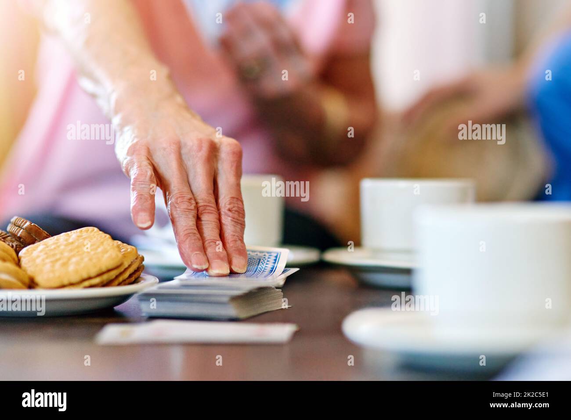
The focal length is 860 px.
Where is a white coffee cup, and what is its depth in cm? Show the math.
Position in the image: (401, 206)
Opposite edges: (361, 226), (471, 180)
Size in pixels = √((471 - 361)² + (226 - 180)²) = 119 px
Real size ≈ 9.0 cm
Distance from the camera = focal length × real size / size in pixels = 860 × 9.0 / 119 = 65.0 cm
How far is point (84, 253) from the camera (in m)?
0.52
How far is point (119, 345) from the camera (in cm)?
45.5
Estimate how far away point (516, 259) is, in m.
0.41
